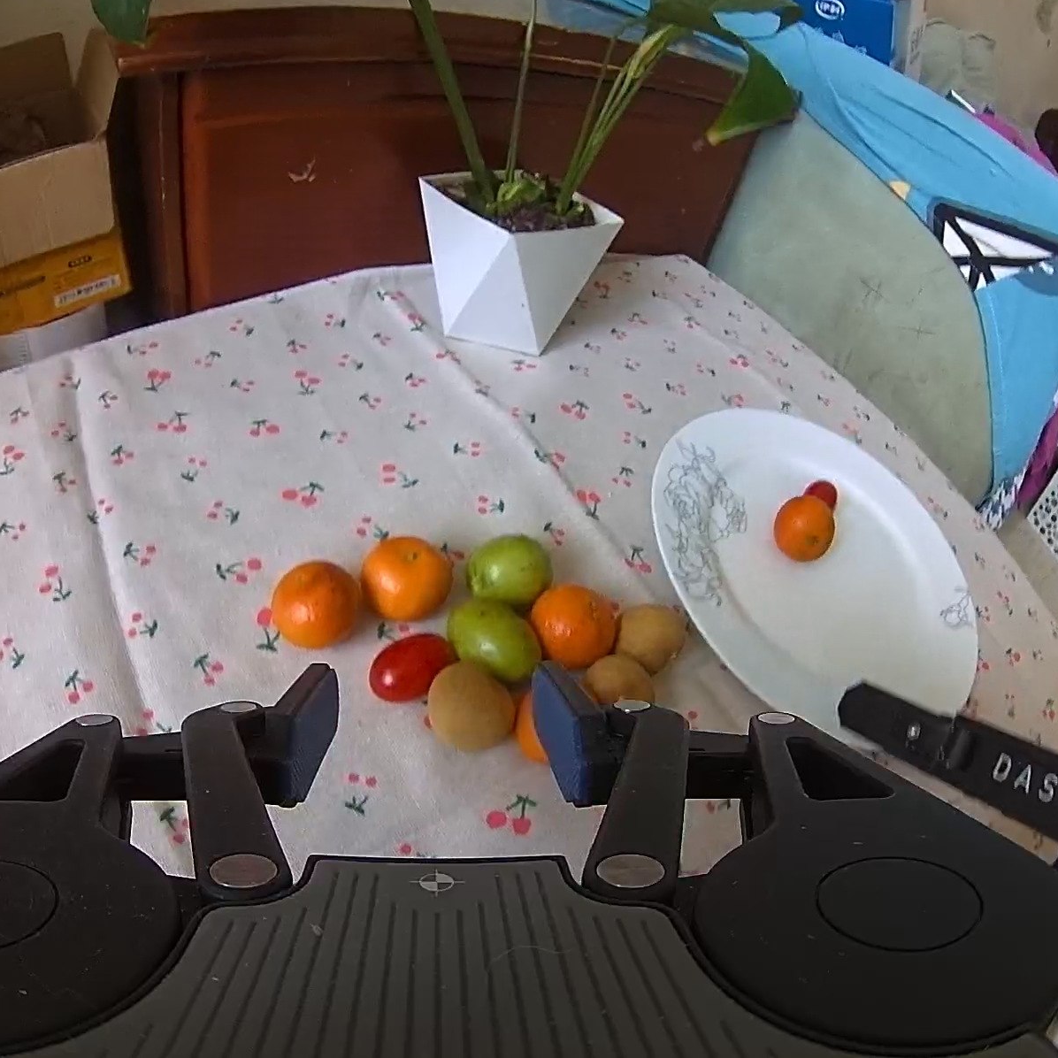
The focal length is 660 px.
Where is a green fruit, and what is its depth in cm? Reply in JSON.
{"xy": [488, 632], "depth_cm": 22.3}
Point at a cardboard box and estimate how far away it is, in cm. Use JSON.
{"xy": [31, 229], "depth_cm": 35.6}
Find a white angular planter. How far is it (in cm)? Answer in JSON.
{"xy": [508, 289], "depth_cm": 33.3}
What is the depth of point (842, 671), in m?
0.254
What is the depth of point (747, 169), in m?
0.477
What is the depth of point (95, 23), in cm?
45.6
